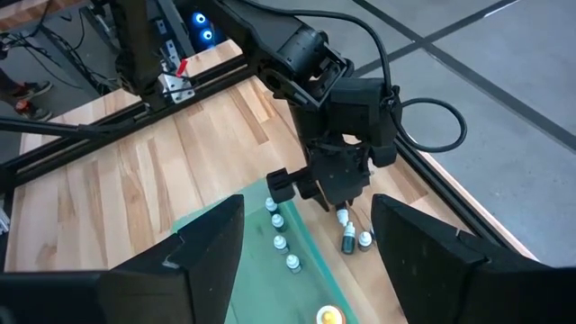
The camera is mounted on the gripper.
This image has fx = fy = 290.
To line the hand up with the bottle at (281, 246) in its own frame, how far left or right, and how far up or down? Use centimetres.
left by 1.8; down by 21.4

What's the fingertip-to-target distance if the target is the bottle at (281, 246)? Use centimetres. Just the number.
33.8

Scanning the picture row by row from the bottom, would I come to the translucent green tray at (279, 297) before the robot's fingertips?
yes

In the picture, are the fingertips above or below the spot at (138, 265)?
above

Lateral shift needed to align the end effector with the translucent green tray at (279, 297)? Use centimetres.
left by 2.1

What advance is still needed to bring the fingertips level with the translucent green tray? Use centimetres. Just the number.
23.0

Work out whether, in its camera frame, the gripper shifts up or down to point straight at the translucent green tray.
down

